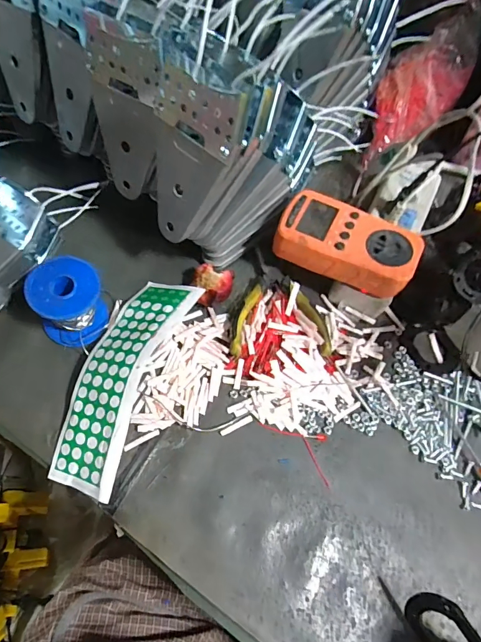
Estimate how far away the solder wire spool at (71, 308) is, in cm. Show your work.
Endpoints: (44, 261), (95, 341)
Actual size ≈ 8.9 cm
Size in the image = √((95 − 44)² + (341 − 261)²) = 95 px
Focal length ≈ 390 px
Distance from the camera = focal length × actual size ÷ size in the image = 390 × 8.9 ÷ 95 = 36.5 cm
